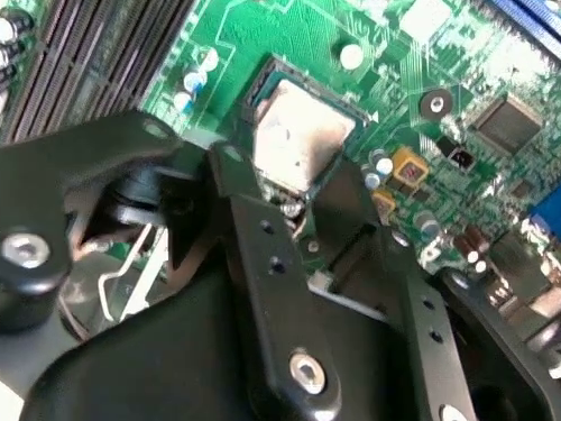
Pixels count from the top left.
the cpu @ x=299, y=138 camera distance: 153 mm
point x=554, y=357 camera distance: 152 mm
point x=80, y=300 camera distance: 205 mm
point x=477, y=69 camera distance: 150 mm
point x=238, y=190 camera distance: 99 mm
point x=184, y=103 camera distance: 143 mm
